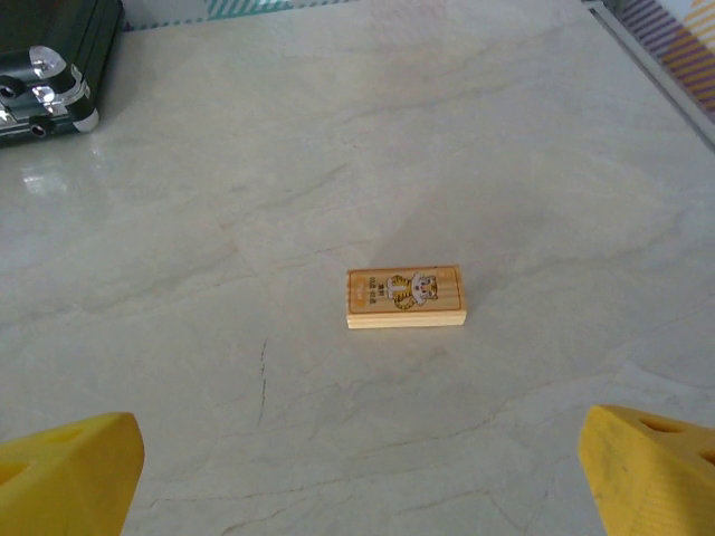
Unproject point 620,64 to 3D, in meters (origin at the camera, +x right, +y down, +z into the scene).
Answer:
(0.217, -0.166, 0.351)

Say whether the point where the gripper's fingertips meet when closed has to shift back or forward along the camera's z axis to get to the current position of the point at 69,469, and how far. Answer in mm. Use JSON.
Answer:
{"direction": "back", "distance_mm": 20}

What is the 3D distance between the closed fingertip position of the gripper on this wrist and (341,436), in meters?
0.12

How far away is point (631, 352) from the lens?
0.21m

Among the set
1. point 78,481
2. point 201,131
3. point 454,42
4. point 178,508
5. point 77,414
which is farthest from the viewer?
point 454,42

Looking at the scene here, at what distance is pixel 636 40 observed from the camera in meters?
0.39

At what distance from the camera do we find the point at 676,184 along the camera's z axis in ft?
0.90

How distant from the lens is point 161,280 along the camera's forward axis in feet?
0.86

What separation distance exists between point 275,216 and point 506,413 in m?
0.18

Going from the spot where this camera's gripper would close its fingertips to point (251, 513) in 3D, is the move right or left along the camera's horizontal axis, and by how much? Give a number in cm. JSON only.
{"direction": "left", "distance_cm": 4.4}

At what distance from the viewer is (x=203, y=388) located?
22.0cm

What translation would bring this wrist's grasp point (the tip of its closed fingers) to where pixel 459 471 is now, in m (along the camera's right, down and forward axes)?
(0.045, 0.053, 0.097)

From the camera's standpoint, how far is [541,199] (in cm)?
27.5

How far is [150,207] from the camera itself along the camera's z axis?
298 mm

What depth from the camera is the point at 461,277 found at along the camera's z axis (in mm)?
229

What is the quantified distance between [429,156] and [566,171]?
0.297 ft

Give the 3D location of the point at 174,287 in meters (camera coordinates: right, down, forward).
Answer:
(-0.104, 0.011, 0.258)

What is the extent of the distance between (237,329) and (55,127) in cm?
23.7

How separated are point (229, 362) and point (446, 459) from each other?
4.58 inches

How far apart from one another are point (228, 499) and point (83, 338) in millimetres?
126

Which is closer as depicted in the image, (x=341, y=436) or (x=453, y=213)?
(x=341, y=436)

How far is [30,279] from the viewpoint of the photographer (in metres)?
0.27

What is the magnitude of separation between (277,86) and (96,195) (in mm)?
168

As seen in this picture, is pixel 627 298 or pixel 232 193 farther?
pixel 232 193

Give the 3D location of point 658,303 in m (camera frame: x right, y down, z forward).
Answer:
(0.161, 0.018, 0.228)

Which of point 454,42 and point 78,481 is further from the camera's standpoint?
point 454,42

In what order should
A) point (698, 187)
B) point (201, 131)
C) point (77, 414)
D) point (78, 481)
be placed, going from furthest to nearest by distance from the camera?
point (201, 131) → point (698, 187) → point (77, 414) → point (78, 481)
